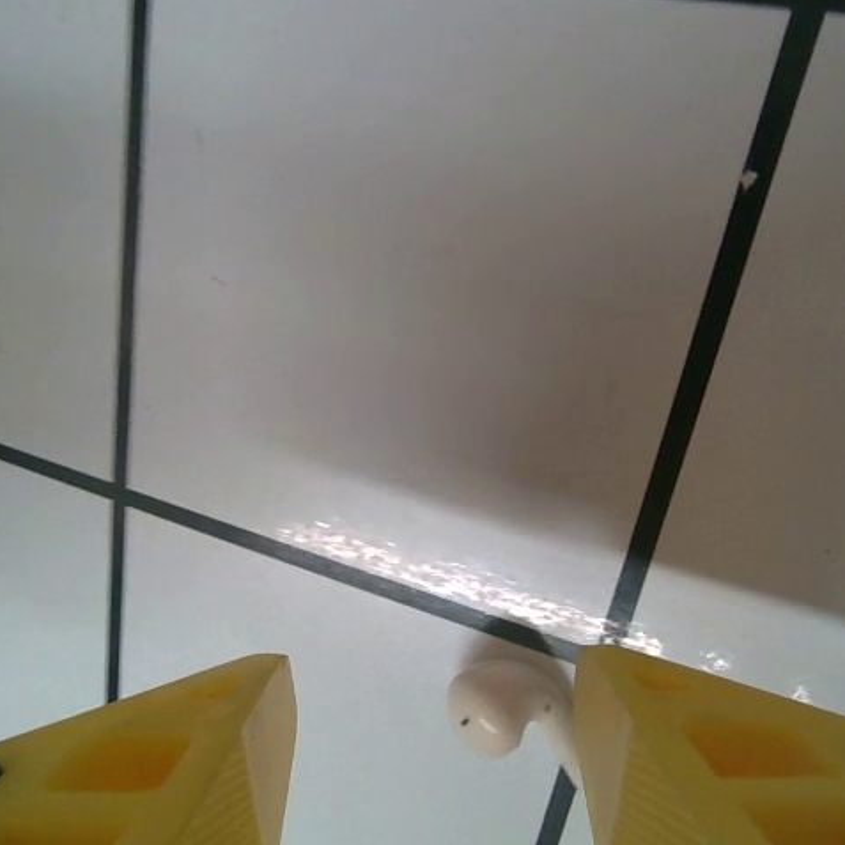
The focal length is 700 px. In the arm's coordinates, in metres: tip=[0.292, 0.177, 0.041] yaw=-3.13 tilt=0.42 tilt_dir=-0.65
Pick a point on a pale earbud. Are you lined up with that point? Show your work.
Pale earbud: at (503, 705)
Going straight down, the gripper lands at: (487, 591)
Offset right in the picture: about 0.003 m
Offset up in the picture: about -0.020 m
Picture right, in the arm's axes = (cos(yaw), sin(yaw)) = (cos(-3.13), sin(-3.13)) = (-1.000, -0.012)
Picture up, in the arm's axes = (-sin(yaw), cos(yaw)) = (0.012, -1.000)
Move = offset right * picture right + offset up * picture up = 0.003 * (-1.000, -0.012) + (-0.020) * (0.012, -1.000) = (-0.003, 0.020) m
Goal = tip + move = (0.292, 0.177) + (-0.003, 0.020) = (0.289, 0.197) m
Length of the move = sqrt((-0.003)^2 + 0.020^2) = 0.02022 m
Lined up (within 0.02 m)? 0.02022 >= 0.02, so no
